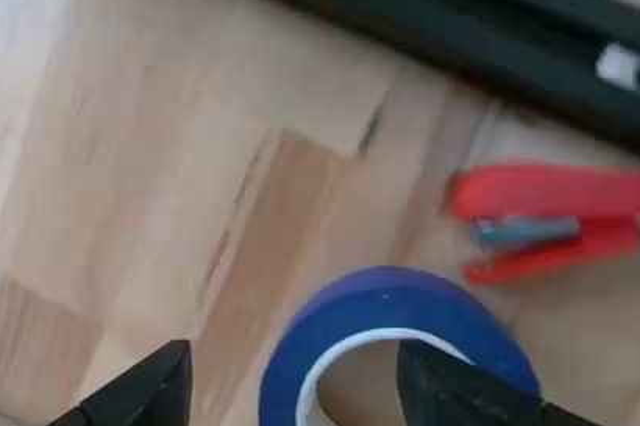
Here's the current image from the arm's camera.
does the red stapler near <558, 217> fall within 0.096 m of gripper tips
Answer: Yes
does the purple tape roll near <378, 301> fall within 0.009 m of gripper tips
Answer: No
